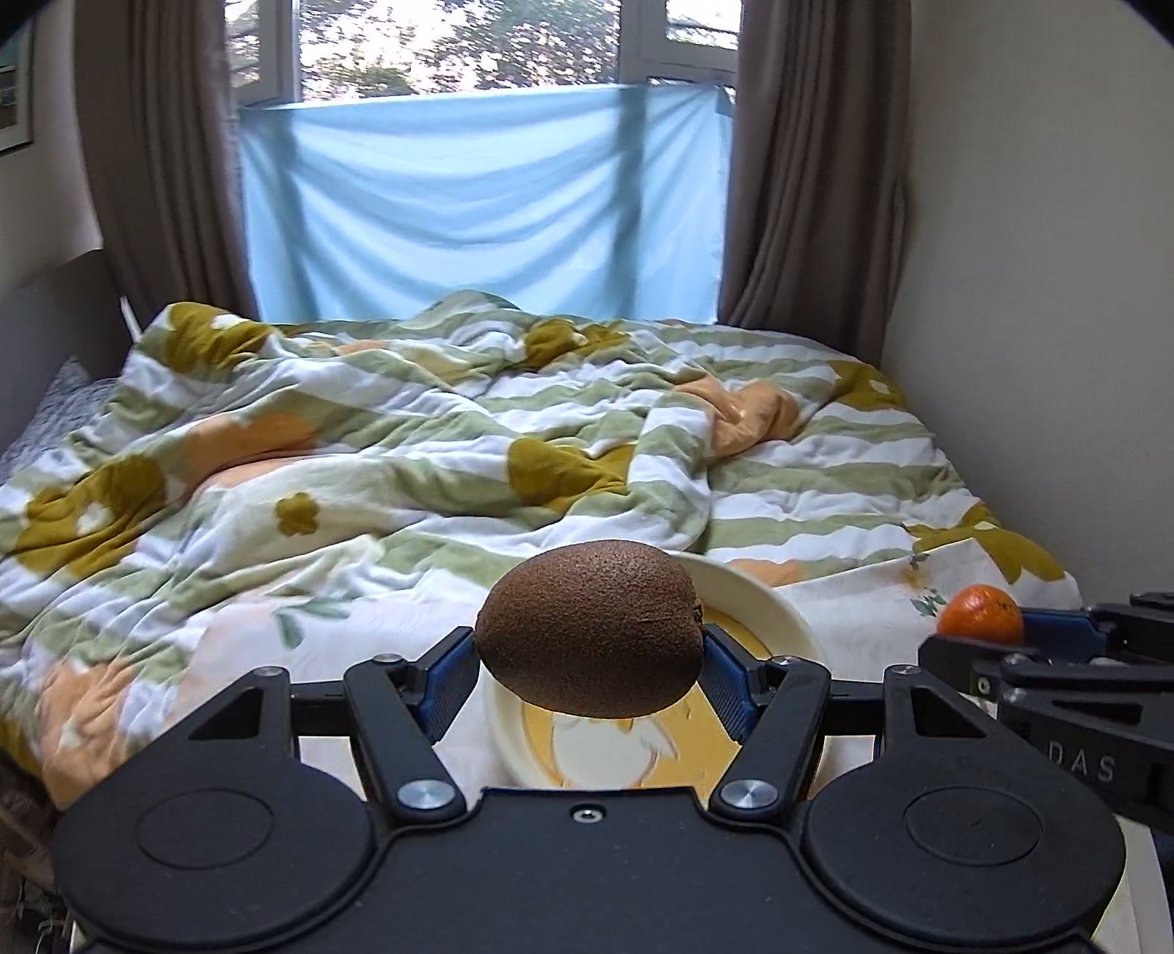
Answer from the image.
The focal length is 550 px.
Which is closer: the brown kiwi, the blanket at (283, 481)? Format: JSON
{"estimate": "brown kiwi"}
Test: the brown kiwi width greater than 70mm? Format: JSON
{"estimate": false}
